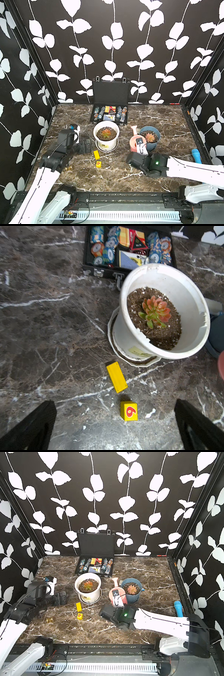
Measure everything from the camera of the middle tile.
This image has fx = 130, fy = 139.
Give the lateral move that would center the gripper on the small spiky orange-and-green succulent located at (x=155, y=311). 7.8 cm to the right
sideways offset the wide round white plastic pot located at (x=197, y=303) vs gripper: 15.7 cm to the right
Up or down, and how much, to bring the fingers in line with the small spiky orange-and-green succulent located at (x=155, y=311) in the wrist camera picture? 1.7 cm up
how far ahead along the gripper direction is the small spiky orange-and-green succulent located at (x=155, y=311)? about 17.0 cm
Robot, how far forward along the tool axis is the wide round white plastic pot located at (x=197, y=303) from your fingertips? about 17.7 cm
